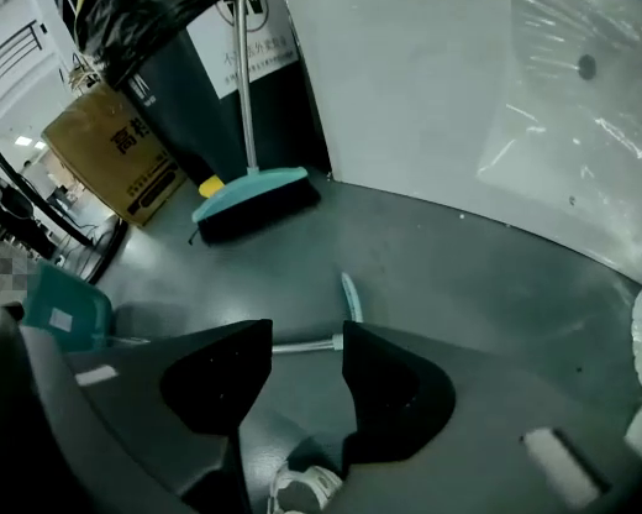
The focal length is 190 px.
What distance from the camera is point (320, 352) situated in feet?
0.83

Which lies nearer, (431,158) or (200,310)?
(431,158)

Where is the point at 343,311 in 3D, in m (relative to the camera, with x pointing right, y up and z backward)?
(0.035, -0.083, -0.280)

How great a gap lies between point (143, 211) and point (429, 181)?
86.8 centimetres

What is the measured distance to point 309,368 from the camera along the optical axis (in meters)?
0.25

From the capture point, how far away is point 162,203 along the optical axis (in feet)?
1.81

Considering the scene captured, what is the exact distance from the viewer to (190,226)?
1.472 ft

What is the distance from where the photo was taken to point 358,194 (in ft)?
1.24

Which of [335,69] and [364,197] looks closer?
[335,69]

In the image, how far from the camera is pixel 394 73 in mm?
168

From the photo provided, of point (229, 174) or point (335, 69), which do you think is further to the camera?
point (229, 174)

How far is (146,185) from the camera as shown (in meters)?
0.47

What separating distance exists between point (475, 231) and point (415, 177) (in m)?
0.15

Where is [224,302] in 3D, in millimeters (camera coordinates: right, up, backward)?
(-180, -88, -325)

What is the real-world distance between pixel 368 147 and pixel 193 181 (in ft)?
1.56

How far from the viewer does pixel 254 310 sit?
1.004 ft

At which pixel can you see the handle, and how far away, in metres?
[306,346], 0.252 metres

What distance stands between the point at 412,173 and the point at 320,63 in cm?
24.1
